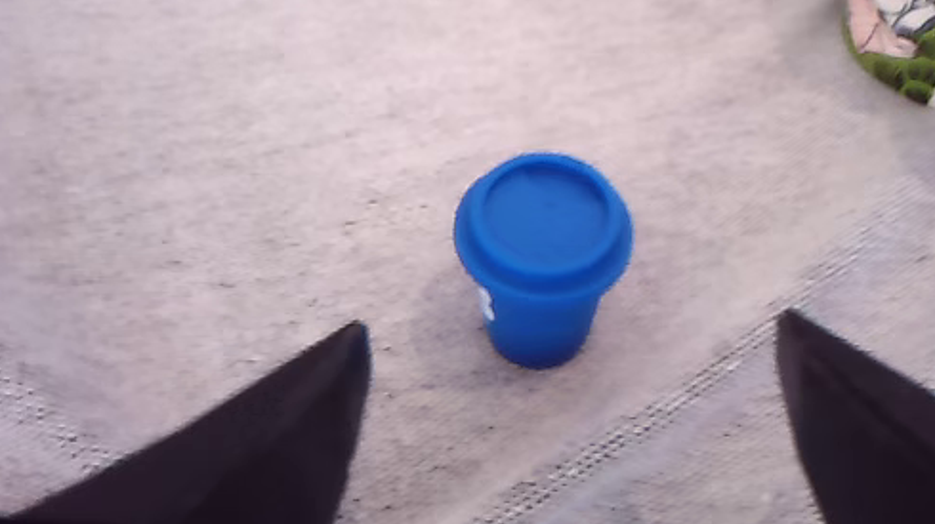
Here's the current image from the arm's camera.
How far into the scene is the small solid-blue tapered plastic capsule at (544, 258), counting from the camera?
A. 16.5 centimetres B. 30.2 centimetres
A.

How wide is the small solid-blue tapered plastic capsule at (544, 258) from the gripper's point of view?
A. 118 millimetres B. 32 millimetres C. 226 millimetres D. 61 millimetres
B.

